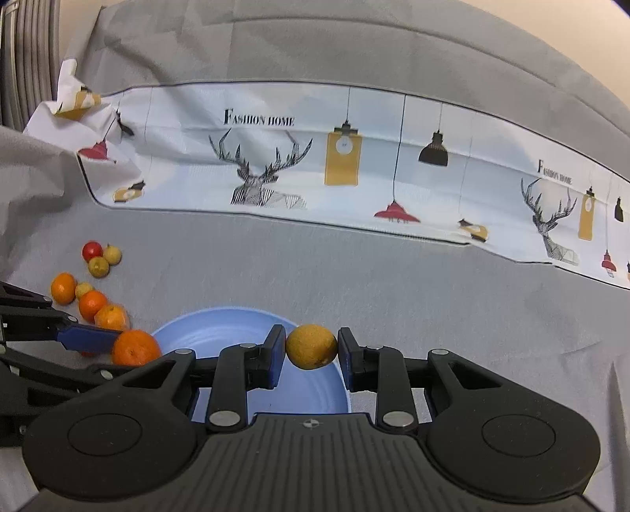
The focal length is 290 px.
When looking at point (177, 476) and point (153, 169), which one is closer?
point (177, 476)

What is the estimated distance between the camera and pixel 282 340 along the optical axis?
127 mm

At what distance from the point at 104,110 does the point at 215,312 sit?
462 millimetres

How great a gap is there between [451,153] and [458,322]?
327mm

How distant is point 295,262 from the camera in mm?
375

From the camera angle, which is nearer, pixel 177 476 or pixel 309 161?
pixel 177 476

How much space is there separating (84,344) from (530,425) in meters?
0.22

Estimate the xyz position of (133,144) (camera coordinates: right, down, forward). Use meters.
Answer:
(-0.362, -0.241, 0.479)

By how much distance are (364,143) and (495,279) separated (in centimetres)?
32.3

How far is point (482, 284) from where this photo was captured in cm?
37.6

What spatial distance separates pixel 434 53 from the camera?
392mm

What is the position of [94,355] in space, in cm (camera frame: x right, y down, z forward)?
(-22.7, 9.6, 23.3)

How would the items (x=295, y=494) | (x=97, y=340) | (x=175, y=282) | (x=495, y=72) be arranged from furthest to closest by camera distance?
(x=495, y=72) → (x=175, y=282) → (x=97, y=340) → (x=295, y=494)

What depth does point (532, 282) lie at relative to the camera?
0.39 m

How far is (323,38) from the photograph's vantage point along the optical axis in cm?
40.1

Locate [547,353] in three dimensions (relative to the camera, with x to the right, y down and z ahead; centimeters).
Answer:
(31.7, 12.1, 28.7)

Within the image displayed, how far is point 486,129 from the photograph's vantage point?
0.44 metres

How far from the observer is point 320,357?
0.437 ft

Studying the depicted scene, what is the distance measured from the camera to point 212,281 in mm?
337

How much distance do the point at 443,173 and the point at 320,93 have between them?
271 millimetres

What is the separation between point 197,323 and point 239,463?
25.1 centimetres

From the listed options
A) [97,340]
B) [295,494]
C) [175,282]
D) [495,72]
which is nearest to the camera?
[295,494]
